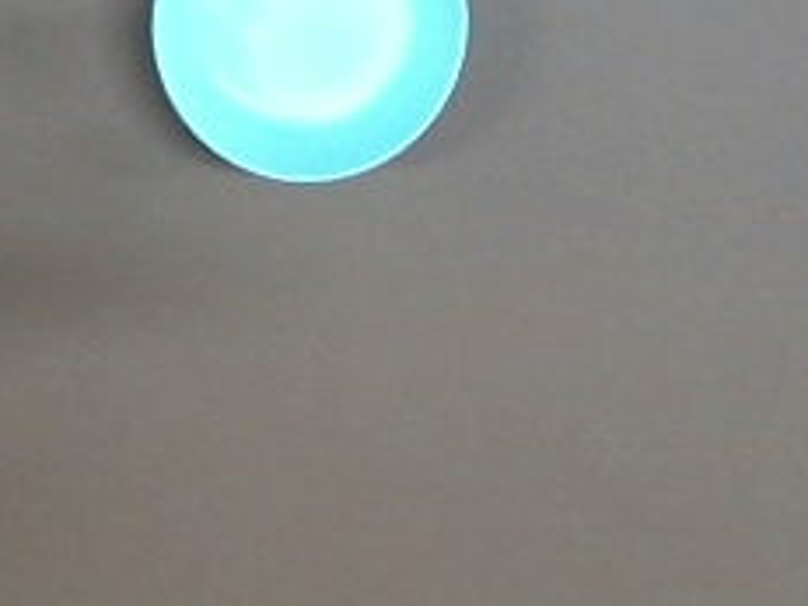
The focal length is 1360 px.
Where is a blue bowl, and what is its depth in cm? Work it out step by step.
Location: (309, 19)
Edges: (155, 24), (466, 24)
Size in the image = 466 - 155 = 311 px
Real size ≈ 12.3 cm
Distance = focal length × real size / size in the image = 1360 × 12.3 / 311 = 53.8 cm
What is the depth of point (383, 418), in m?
0.606
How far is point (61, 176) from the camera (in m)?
0.574
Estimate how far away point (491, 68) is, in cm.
56.8
